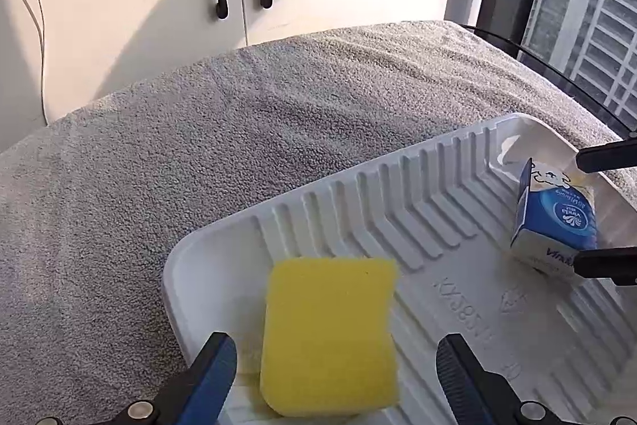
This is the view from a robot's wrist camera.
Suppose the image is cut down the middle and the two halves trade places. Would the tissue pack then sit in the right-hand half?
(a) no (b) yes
(a)
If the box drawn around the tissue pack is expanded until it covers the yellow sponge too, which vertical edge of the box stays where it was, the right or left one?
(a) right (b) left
(a)
